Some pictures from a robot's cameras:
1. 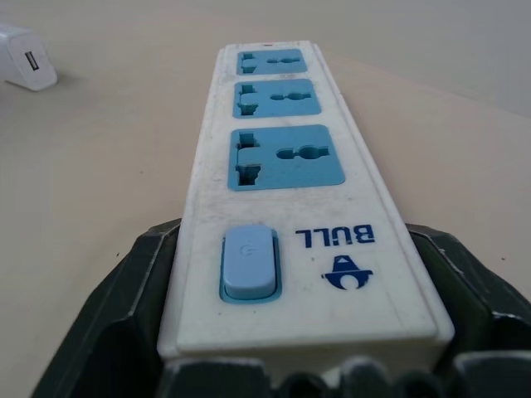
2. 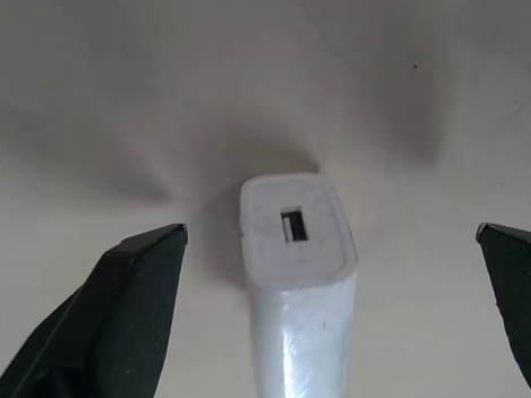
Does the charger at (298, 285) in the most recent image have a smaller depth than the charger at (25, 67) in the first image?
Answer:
yes
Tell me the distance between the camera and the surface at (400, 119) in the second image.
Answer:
10.9 cm
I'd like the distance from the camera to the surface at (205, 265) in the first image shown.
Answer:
7.0 cm
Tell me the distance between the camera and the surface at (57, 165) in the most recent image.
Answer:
10.5 cm
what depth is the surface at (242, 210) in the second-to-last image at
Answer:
8.0 cm
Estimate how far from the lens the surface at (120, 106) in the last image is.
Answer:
9.8 cm
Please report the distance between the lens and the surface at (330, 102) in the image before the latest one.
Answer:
12.4 cm
